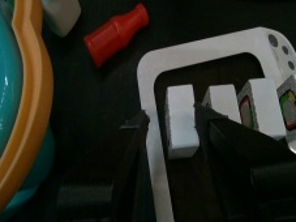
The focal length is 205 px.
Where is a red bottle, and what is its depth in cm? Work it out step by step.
Position in the image: (117, 34)
Edges: (90, 53), (146, 10)
Size in pixels = √((146 - 90)² + (53 - 10)²) = 71 px
Physical size ≈ 7.3 cm
Depth = focal length · physical size / size in pixels = 205 · 7.3 / 71 = 21.1 cm
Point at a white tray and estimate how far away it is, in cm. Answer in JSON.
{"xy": [268, 58], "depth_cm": 20.8}
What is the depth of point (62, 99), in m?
0.23
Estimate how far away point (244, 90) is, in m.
0.17
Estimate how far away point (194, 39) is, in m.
0.25
